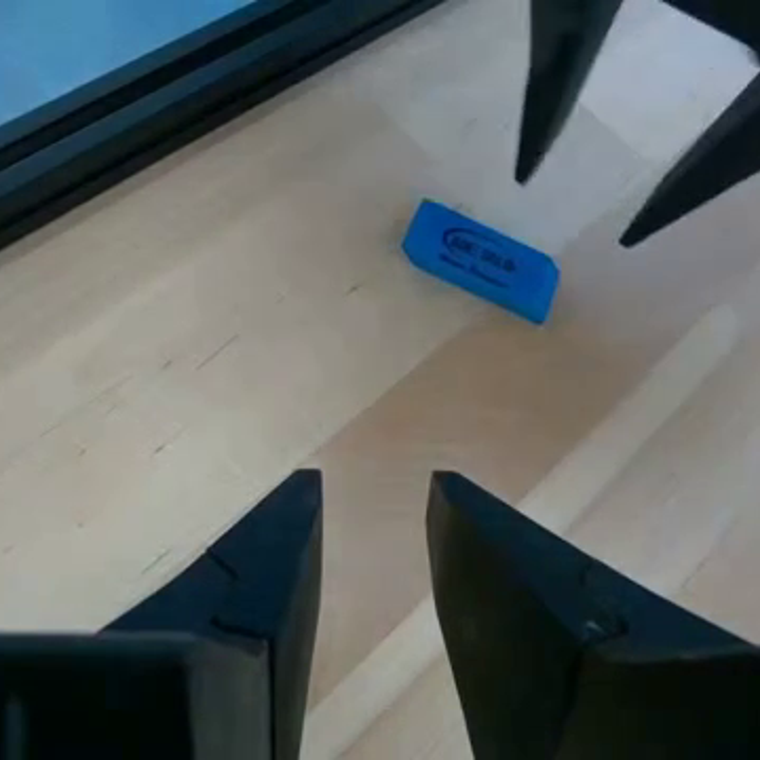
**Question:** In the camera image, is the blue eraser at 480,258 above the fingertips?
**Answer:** Yes.

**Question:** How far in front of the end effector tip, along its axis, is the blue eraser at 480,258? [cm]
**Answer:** 11.1 cm.

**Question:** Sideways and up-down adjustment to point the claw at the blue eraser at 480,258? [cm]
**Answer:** 4.0 cm to the right, then 2.1 cm up.

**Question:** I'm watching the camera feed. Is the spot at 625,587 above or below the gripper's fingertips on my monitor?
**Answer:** Below.

